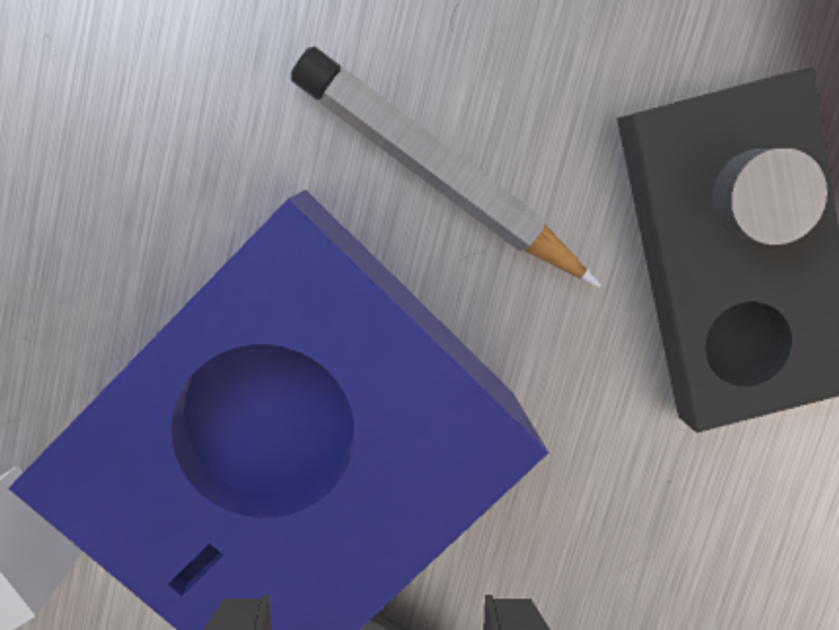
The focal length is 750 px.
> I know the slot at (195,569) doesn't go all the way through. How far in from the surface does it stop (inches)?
0.2in.
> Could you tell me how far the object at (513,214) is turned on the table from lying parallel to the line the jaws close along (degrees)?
36°.
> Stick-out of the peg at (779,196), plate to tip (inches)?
0.4in.
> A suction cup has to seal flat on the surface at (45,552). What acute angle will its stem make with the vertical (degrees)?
90°.
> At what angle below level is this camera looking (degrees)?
77°.
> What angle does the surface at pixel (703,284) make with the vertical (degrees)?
90°.
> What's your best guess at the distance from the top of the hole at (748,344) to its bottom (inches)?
0.4in.
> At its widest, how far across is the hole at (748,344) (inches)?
0.9in.
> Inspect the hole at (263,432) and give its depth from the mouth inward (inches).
0.5in.
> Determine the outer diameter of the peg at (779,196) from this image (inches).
0.9in.
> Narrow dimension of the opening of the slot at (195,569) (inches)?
0.2in.
